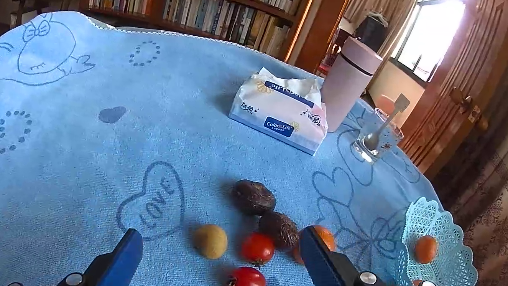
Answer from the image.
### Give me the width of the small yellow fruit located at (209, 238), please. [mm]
23mm

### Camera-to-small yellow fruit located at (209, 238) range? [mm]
169mm

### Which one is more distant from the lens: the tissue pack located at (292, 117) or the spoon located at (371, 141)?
the spoon

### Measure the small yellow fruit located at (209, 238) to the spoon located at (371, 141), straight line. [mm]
328mm

